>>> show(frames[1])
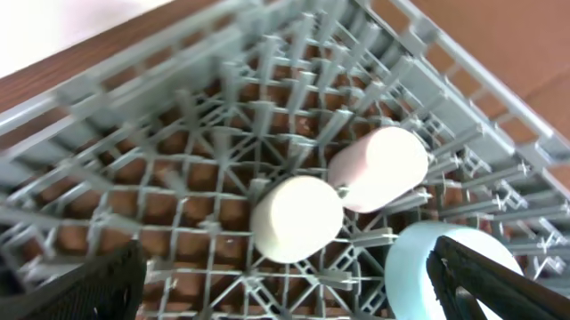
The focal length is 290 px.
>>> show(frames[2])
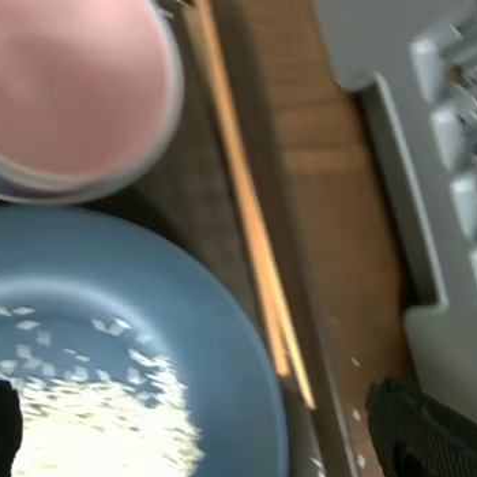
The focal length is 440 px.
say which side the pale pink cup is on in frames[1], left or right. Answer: right
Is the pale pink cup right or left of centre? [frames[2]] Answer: left
